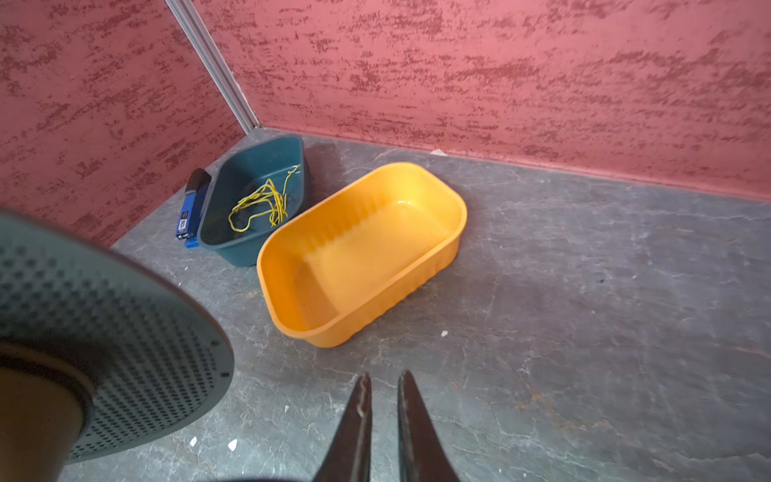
Hand placement for shoving the grey perforated spool at [86, 307] away from the gripper: left or right side of it, from the camera's view?
Right.

If someone said the camera shows the grey perforated spool at [86, 307] on the gripper's right, would you disagree or agree?
Disagree.

